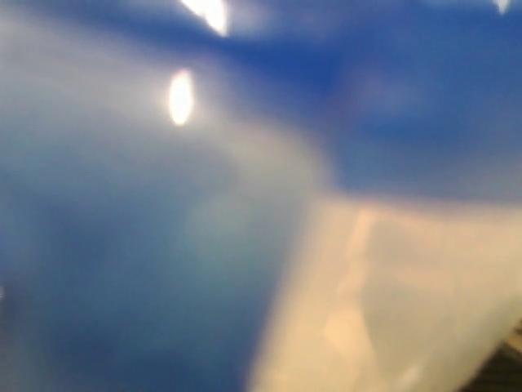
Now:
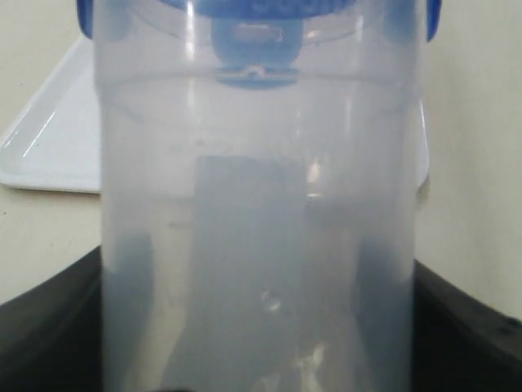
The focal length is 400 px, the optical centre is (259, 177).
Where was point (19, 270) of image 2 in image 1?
out of view
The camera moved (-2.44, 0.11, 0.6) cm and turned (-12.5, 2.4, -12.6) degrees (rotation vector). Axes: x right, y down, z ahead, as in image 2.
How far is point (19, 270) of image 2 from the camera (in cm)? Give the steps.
In image 1: out of view, so can't triangulate
Depth by eye ≈ 20.1 cm
